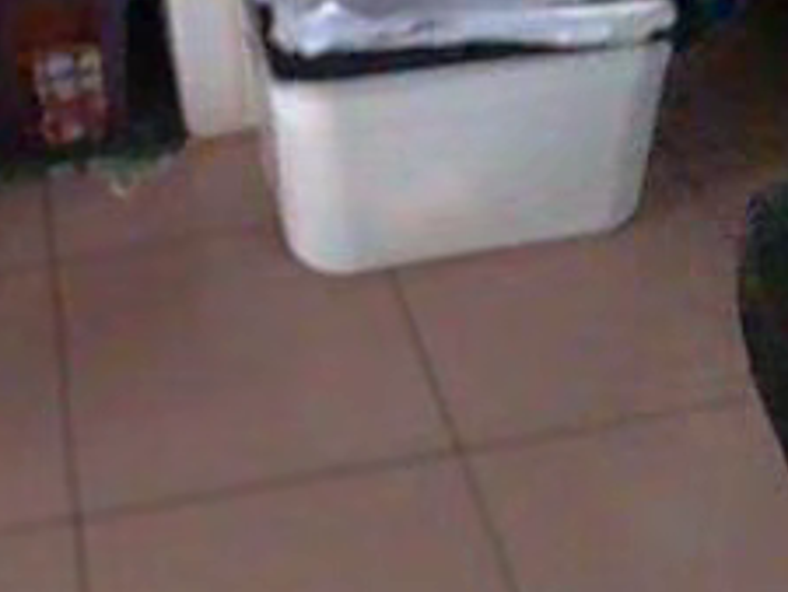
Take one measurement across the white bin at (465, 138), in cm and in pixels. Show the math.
Real span ≈ 28.9 cm
Edges: (264, 164), (657, 115)
Apparent span = √((657 − 264)² + (164 − 115)²) = 396 px
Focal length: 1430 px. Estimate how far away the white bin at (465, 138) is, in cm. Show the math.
Distance = focal length × real span ÷ apparent span = 1430 × 28.9 ÷ 396 = 104.4 cm
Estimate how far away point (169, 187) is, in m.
1.206
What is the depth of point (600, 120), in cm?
102.9
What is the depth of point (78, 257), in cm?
114.8
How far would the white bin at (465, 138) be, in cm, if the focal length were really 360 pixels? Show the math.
Distance = focal length × real span ÷ apparent span = 360 × 28.9 ÷ 396 = 26.3 cm
